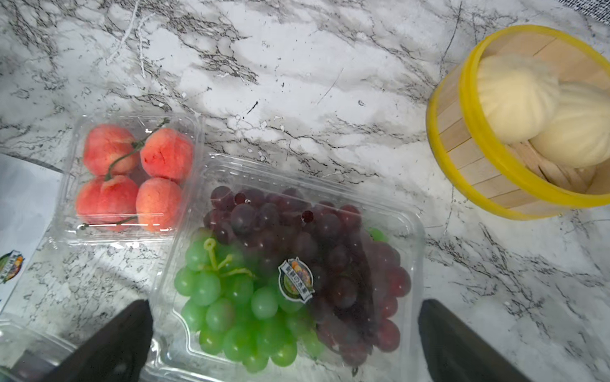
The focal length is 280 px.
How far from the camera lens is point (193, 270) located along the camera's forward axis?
182 millimetres

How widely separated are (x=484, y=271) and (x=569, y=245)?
98mm

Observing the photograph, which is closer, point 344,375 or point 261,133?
point 344,375

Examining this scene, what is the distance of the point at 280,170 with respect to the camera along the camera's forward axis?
0.896 ft

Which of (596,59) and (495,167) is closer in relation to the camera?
(495,167)

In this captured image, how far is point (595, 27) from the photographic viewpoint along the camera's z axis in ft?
1.260

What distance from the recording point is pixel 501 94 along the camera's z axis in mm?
240

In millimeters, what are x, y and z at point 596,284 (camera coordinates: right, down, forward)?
(276, 80, 296)

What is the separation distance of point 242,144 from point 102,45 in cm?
18.5

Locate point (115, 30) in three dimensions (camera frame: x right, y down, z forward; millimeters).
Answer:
(-209, -164, 280)

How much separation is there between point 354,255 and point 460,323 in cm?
10.9

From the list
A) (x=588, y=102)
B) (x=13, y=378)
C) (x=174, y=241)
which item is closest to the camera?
(x=13, y=378)

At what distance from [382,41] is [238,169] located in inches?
8.92

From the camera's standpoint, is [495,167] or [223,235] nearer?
[223,235]

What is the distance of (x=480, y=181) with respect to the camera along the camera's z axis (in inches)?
10.61

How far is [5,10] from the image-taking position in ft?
0.872

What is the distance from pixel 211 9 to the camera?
0.304m

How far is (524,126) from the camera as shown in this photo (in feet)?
0.800

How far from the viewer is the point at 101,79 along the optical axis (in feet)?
0.870

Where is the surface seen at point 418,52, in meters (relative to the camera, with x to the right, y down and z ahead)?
(0.137, -0.158, 0.335)

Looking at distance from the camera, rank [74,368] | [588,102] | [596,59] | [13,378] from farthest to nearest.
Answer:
[596,59] > [588,102] > [13,378] > [74,368]

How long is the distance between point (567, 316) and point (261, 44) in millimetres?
388

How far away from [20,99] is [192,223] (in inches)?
8.31
